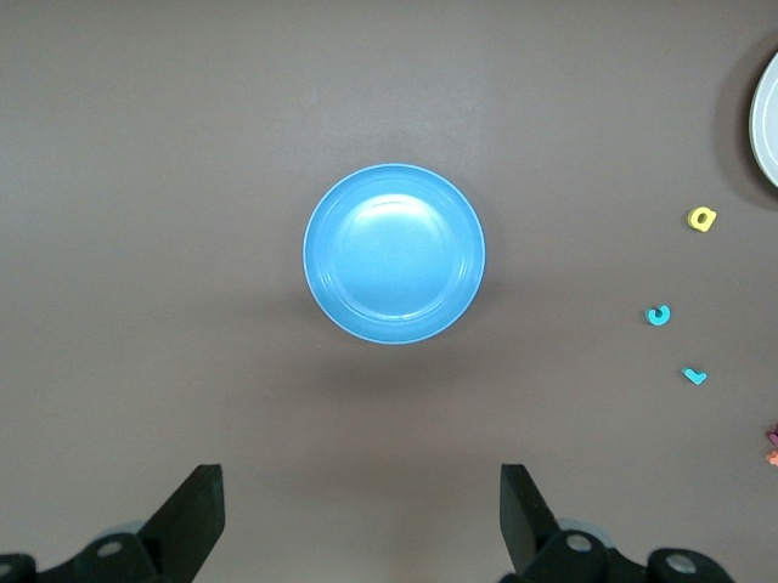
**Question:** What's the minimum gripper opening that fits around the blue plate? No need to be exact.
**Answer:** 20 centimetres

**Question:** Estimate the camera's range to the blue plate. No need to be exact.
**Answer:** 53 centimetres

